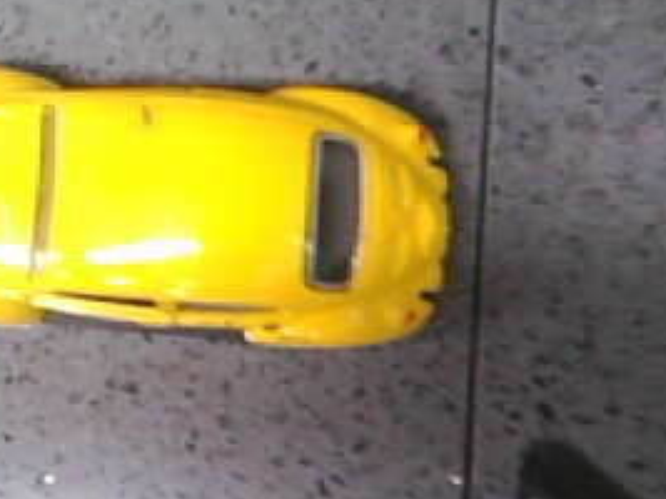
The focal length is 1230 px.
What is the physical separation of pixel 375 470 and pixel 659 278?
0.06 metres

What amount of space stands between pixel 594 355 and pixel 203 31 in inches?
3.84

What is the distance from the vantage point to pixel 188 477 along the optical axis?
0.769ft

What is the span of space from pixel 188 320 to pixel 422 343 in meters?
0.05

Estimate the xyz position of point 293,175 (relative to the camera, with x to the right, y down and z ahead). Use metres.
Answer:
(-0.007, -0.012, 0.202)

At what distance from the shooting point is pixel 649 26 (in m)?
0.24

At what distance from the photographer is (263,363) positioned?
9.30 inches

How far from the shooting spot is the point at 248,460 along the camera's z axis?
235 mm

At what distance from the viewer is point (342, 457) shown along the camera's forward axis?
23.5 centimetres

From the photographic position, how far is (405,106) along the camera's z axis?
23.9 cm

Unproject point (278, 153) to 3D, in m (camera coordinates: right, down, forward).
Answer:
(-0.009, -0.016, 0.202)

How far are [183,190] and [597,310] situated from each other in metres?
0.09

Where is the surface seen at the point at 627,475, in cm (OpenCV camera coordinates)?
(5.4, 4.2, 23.4)

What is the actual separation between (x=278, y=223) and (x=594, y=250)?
6.9 centimetres

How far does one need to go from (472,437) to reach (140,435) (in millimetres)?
63

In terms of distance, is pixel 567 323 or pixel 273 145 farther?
pixel 567 323

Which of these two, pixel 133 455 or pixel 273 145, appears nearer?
pixel 273 145

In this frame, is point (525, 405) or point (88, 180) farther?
point (525, 405)

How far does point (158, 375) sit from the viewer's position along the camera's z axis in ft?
0.78

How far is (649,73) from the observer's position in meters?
0.24

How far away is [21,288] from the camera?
0.686 feet
